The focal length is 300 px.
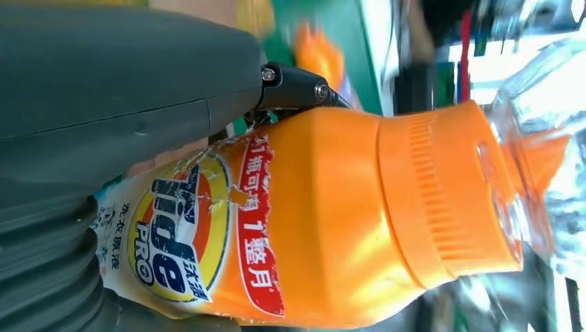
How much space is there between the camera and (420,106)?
1008mm

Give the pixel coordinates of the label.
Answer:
[186, 238]
